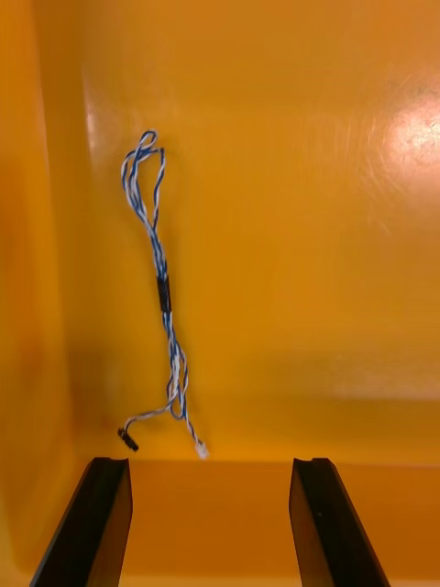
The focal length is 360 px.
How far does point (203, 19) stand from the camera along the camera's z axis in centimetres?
15.2

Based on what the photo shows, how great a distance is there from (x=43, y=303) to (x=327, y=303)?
143 millimetres

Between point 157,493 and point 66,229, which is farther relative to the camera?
point 157,493

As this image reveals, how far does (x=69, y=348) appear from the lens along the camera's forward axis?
19.5 cm

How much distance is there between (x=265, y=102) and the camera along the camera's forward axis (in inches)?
6.33

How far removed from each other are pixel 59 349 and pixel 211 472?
0.370ft

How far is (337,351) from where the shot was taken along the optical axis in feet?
0.644

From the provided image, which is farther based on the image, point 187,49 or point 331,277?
point 331,277

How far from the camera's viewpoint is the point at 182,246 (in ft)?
0.589

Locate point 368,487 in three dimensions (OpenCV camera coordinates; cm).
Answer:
(9.0, 11.2, 20.6)

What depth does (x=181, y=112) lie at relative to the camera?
16.2 centimetres

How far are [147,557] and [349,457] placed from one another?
126 mm

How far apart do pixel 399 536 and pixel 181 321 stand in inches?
6.08

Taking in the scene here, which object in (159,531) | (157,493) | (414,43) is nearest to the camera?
(414,43)

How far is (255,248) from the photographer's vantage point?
0.590ft

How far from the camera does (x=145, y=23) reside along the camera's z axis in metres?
0.152

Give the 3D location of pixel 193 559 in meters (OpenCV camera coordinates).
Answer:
(-0.009, 0.124, 0.167)

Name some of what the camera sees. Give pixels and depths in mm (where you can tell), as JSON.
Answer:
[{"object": "bin floor", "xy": [302, 228], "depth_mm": 177}, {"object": "twisted cable", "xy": [162, 294]}]
